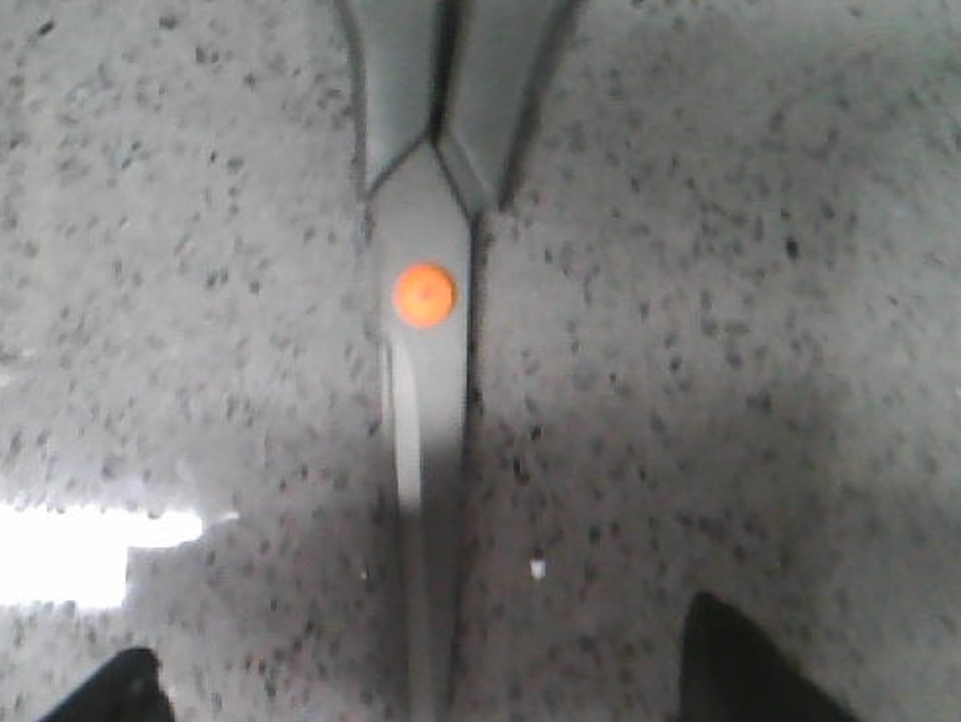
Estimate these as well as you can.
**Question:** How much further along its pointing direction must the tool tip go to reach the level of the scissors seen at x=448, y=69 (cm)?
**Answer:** Approx. 6.9 cm.

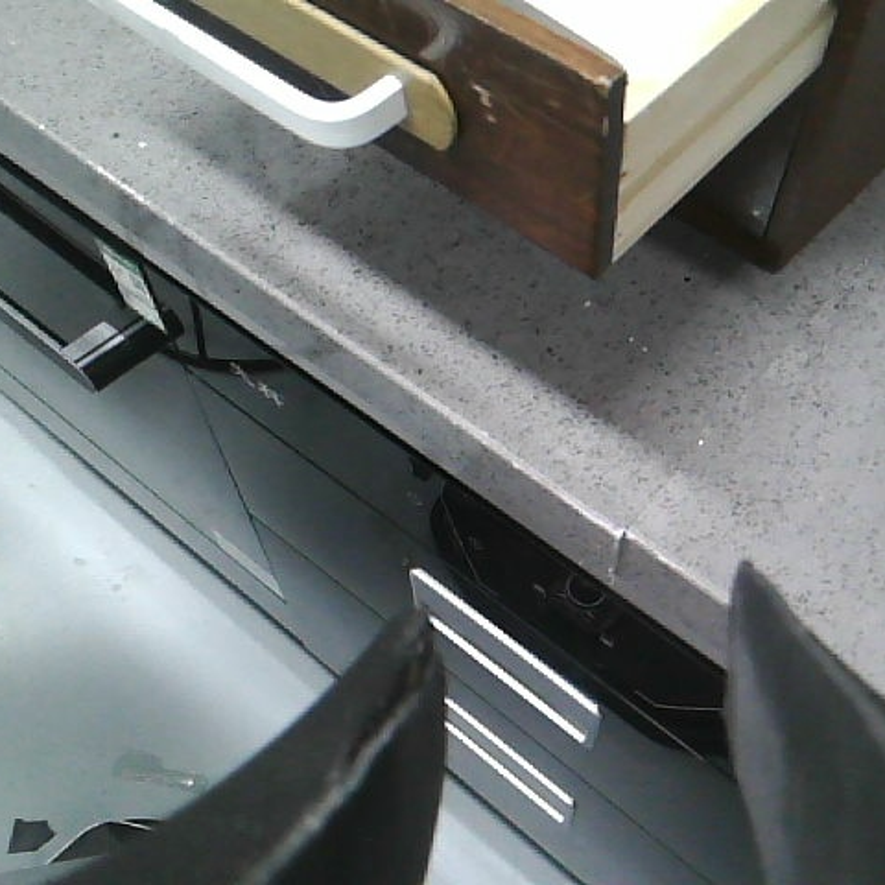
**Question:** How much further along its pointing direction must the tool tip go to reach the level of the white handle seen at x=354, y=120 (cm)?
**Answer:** Approx. 20.6 cm.

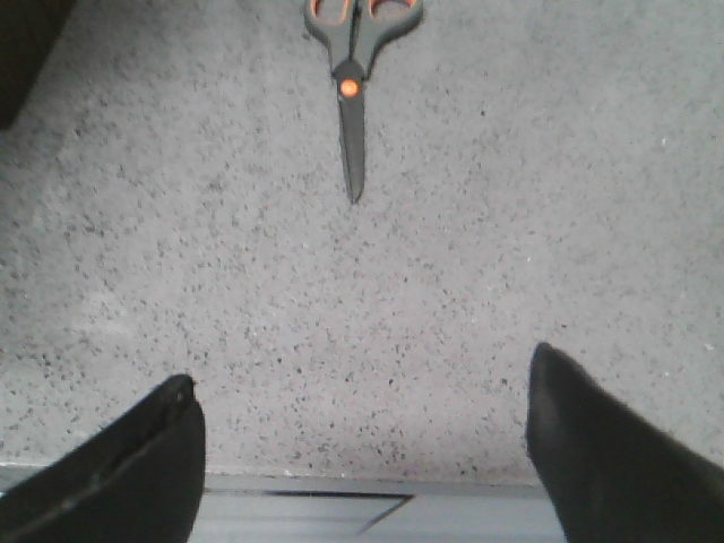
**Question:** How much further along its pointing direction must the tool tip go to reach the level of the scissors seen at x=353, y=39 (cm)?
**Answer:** Approx. 28.5 cm.

